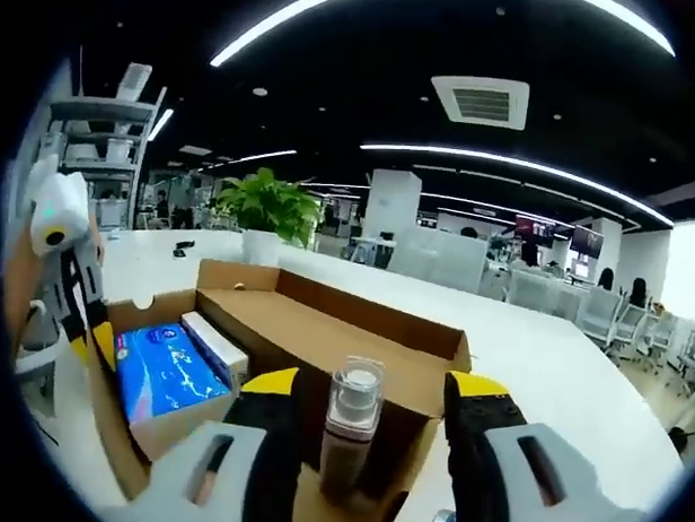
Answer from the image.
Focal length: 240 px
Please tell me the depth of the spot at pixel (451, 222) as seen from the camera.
4.670 metres
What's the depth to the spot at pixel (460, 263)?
1.021 metres
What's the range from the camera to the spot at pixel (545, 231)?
2.411 metres
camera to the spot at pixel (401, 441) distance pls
0.120 metres
